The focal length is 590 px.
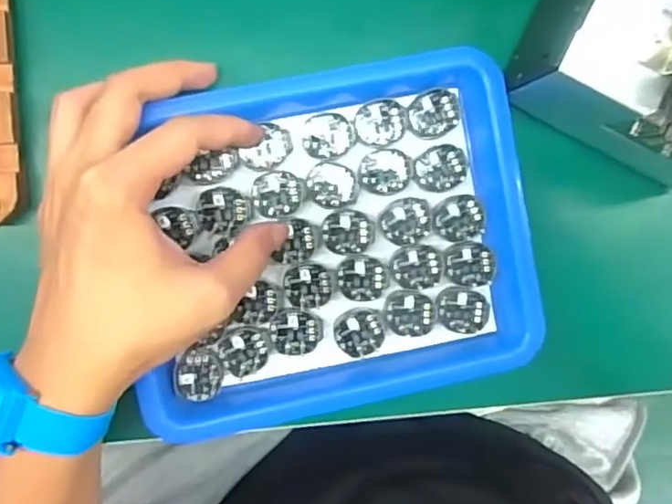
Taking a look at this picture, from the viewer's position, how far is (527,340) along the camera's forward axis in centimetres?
31.9

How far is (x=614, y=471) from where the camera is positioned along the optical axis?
470 millimetres

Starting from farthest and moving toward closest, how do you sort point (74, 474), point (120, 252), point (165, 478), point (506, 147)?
point (165, 478) → point (506, 147) → point (74, 474) → point (120, 252)

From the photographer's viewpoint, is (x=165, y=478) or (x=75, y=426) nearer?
(x=75, y=426)

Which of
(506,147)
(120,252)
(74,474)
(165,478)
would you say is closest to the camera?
(120,252)

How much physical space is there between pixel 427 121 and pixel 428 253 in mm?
71

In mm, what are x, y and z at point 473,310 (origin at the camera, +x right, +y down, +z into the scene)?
(76, 33, 327)

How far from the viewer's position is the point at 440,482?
0.342 meters

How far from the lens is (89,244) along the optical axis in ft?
0.801

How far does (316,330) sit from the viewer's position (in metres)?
0.321

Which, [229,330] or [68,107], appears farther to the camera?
[229,330]

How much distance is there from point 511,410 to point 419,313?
17.6 cm

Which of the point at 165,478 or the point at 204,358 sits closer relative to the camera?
the point at 204,358

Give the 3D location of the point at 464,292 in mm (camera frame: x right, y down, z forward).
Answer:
(71, 22, 326)

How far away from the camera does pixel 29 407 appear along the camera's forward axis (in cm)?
25.4

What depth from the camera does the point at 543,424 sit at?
1.476 ft

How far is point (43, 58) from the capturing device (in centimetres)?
31.9

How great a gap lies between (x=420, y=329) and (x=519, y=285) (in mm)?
59

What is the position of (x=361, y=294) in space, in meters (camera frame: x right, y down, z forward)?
(0.014, 0.023, 0.322)

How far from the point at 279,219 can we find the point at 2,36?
0.534 ft

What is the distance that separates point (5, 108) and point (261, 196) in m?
0.132

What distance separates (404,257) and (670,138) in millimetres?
140

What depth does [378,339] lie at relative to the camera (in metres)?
0.324
